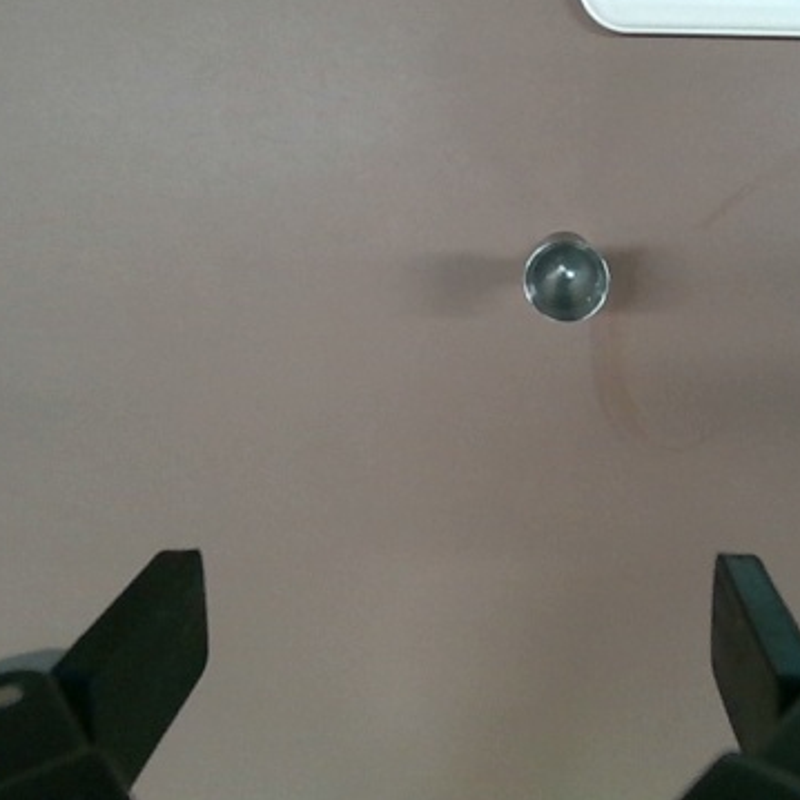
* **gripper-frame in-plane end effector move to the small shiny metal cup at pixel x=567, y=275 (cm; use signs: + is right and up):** (4.0, 3.6)
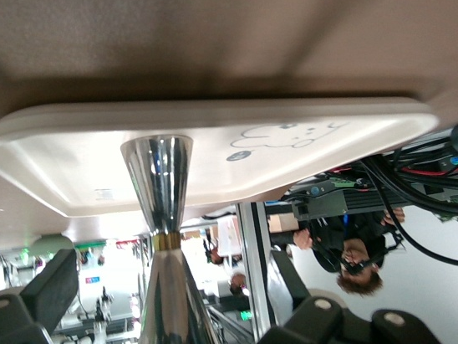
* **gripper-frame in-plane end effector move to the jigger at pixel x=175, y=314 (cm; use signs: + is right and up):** (0.2, -1.1)
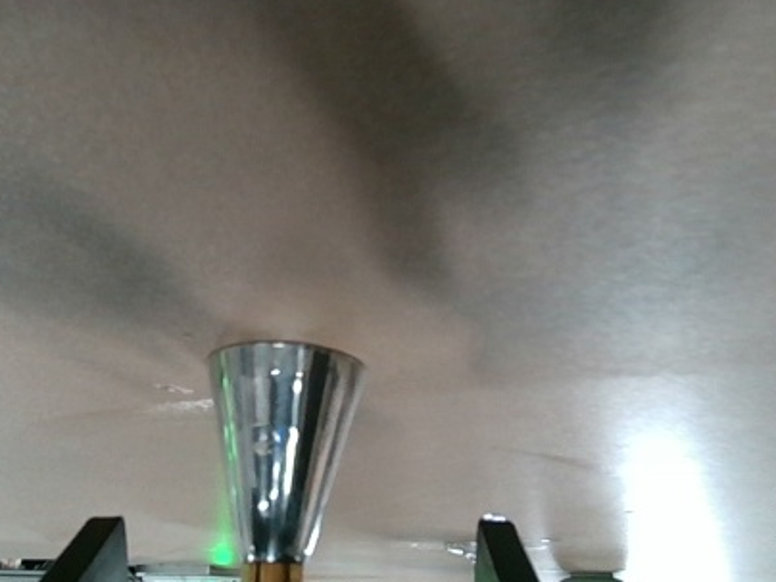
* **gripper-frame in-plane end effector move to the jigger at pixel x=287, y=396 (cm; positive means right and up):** (-0.3, 3.7)
